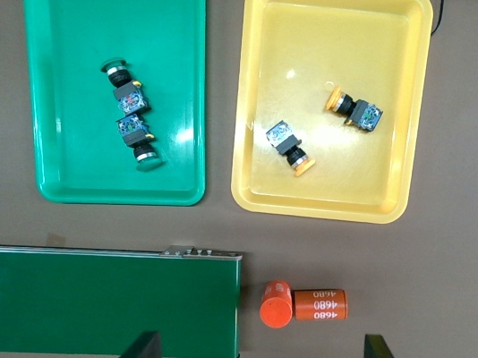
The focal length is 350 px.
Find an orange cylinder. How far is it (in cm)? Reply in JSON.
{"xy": [317, 304], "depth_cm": 52.0}
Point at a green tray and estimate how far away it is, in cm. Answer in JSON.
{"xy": [86, 165], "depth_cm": 53.5}
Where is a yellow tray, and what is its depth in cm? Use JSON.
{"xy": [305, 46], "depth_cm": 51.4}
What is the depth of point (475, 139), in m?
0.53
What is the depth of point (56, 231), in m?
0.55
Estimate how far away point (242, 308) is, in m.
0.57
